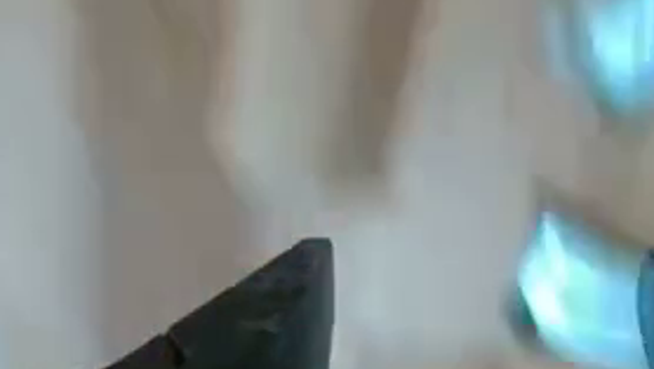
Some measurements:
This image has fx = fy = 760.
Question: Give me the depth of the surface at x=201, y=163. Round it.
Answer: That's 19 cm.

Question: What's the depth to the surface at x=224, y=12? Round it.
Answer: 18 cm from the camera.

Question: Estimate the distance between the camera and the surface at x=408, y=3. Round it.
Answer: 17 cm or so.

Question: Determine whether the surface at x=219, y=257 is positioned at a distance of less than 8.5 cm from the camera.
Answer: no

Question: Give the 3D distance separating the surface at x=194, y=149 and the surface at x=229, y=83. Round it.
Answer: Looks like 2 cm.

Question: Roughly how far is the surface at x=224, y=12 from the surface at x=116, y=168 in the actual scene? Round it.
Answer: It's about 5 cm.

